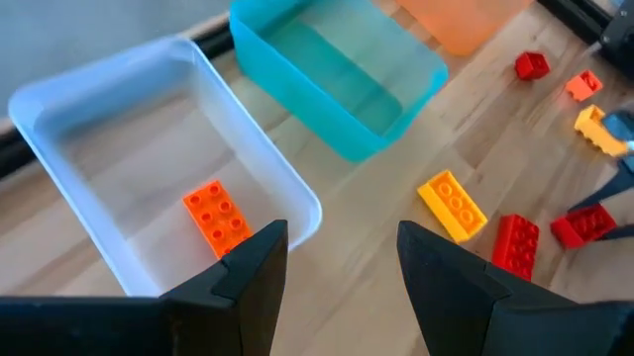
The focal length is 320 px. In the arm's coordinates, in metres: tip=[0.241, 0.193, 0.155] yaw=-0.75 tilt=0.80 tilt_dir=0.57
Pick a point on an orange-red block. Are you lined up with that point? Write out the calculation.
Orange-red block: at (214, 212)
Spot straight below the gripper: (281, 286)
Gap right in the picture: about -0.058 m
Gap up in the picture: about 0.052 m
Picture right, in the arm's axes = (cos(yaw), sin(yaw)) = (cos(-0.75), sin(-0.75)) = (0.732, -0.682)
Picture up, in the arm's axes = (-sin(yaw), cos(yaw)) = (0.682, 0.732)
Move = gap right * picture right + gap up * picture up = -0.058 * (0.732, -0.682) + 0.052 * (0.682, 0.732) = (-0.007, 0.078) m
Target = tip + move = (0.241, 0.193) + (-0.007, 0.078) = (0.234, 0.271) m
Distance to move = sqrt((-0.007)^2 + 0.078^2) = 0.078 m
Lined up (within 0.02 m)? 0.078 >= 0.02, so no
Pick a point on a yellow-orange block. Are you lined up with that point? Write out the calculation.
Yellow-orange block: at (461, 217)
Spot straight below the gripper: (281, 286)
Gap right in the picture: about 0.169 m
Gap up in the picture: about 0.065 m
Picture right, in the arm's axes = (cos(yaw), sin(yaw)) = (cos(-0.75), sin(-0.75)) = (0.732, -0.682)
Picture up, in the arm's axes = (-sin(yaw), cos(yaw)) = (0.682, 0.732)
Move = gap right * picture right + gap up * picture up = 0.169 * (0.732, -0.682) + 0.065 * (0.682, 0.732) = (0.168, -0.068) m
Target = tip + move = (0.241, 0.193) + (0.168, -0.068) = (0.409, 0.125) m
Distance to move = sqrt(0.168^2 + (-0.068)^2) = 0.181 m
Lined up (within 0.02 m)? 0.181 >= 0.02, so no
